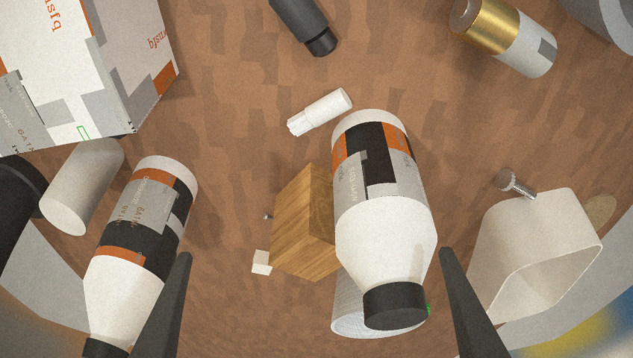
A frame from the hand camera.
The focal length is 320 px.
- The plug at (319, 112) — depth in mm? Reply in plain English.
- That's 196 mm.
- So how far away from us is the bottle at (381, 218) in this picture in mm? Reply in plain English.
- Roughly 145 mm.
- The bolt at (509, 181) closer than 420 mm to the lens? True or false?
- True
- The cylinder at (81, 184) from the plug at (319, 112), distance in mm? Reply in plain English.
- It comes to 175 mm.
- Work out which of the battery at (504, 34) and pixel (271, 39) is closer to the camera. Reply in plain English.
- The battery at (504, 34) is in front.
